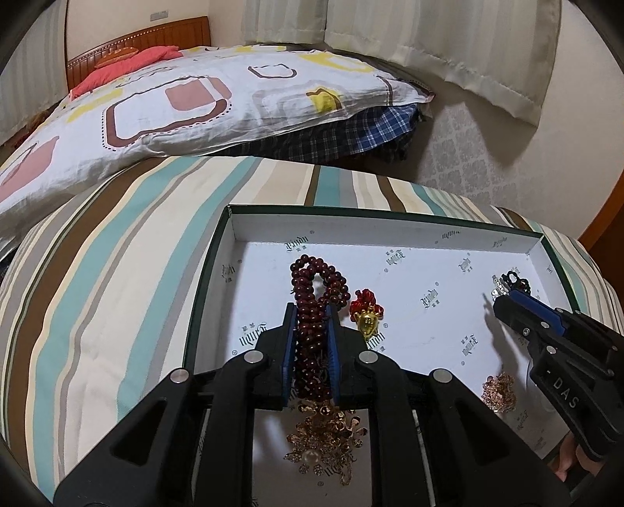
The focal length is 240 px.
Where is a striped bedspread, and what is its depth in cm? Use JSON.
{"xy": [146, 250], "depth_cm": 16.1}
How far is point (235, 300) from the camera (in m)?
0.146
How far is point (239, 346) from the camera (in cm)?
12.7
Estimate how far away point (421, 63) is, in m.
0.502
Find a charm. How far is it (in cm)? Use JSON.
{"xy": [365, 310], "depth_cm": 13.9}
